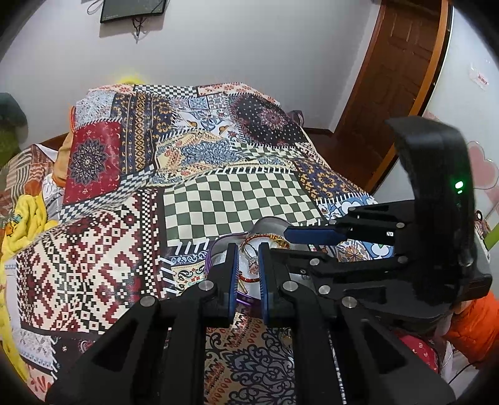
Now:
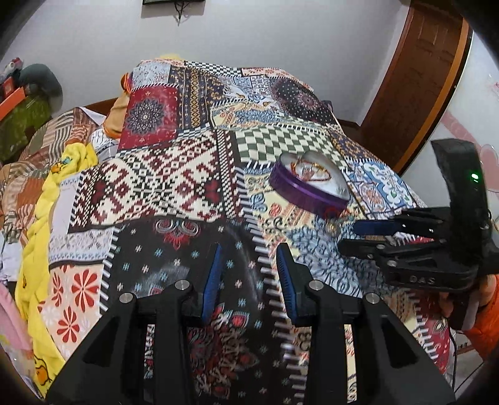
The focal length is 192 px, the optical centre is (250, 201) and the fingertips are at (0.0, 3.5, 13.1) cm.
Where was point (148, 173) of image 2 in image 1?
[68, 269]
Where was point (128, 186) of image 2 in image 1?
[53, 287]
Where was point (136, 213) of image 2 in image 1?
[64, 322]
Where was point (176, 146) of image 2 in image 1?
[93, 228]
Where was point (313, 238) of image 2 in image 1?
[262, 360]
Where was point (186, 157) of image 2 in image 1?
[102, 247]
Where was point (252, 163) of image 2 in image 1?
[183, 246]
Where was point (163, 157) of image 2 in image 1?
[79, 247]
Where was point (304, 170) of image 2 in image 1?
[250, 262]
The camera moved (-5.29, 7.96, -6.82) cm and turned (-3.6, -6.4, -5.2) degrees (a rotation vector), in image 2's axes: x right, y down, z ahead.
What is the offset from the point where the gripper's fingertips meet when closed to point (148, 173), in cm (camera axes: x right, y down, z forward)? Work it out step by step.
Same point in image 1: (68, 269)
Lens distortion: too large to triangulate
Estimated depth: about 21.0 cm
Right of the camera: about -12.4 cm
Down from the camera: about -3.4 cm
Offset = (right, down, depth) - fingertips = (-12.4, -3.4, 21.0) - (0.0, 3.5, 13.1) = (-12.4, -6.9, 7.9) cm
Between the fingers? no
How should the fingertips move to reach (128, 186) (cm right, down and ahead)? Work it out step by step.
Same point in image 1: (53, 287)
Lens distortion: too large to triangulate
Estimated depth: about 19.2 cm
Right of the camera: about -14.2 cm
Down from the camera: about -1.7 cm
Offset = (right, down, depth) - fingertips = (-14.2, -1.7, 19.2) - (0.0, 3.5, 13.1) = (-14.2, -5.2, 6.1) cm
Between the fingers? no
